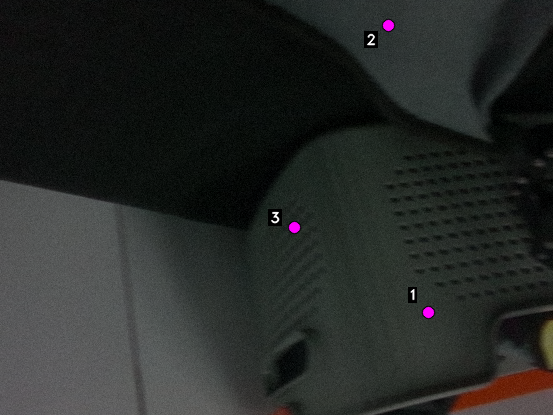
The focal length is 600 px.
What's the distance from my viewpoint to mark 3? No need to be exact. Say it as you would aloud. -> Seventeen inches
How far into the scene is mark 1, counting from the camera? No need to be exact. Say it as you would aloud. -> Fourteen inches
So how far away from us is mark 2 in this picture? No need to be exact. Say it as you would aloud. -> Thirteen inches
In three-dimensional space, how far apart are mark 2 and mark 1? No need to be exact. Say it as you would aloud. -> Seven inches
